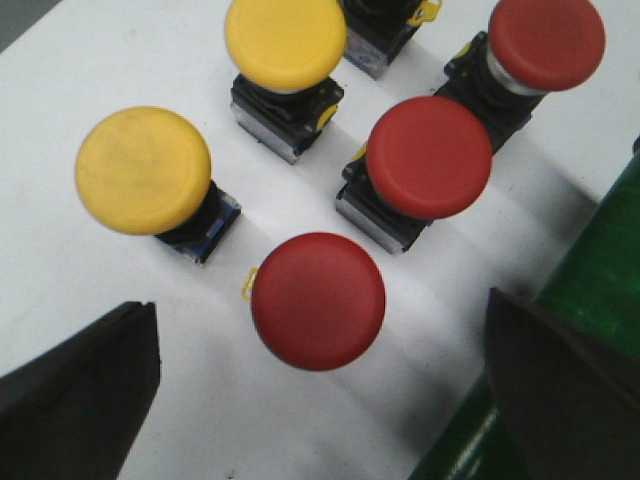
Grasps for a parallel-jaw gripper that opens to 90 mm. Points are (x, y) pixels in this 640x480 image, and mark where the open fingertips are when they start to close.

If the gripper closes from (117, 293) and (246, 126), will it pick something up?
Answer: Yes

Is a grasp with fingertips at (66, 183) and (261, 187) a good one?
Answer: Yes

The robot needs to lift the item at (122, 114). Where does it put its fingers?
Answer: [[92, 254], [232, 135]]

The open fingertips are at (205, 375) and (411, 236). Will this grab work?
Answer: No

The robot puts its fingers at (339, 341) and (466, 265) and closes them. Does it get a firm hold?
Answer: No

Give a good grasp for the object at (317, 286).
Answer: [[270, 225], [359, 386]]

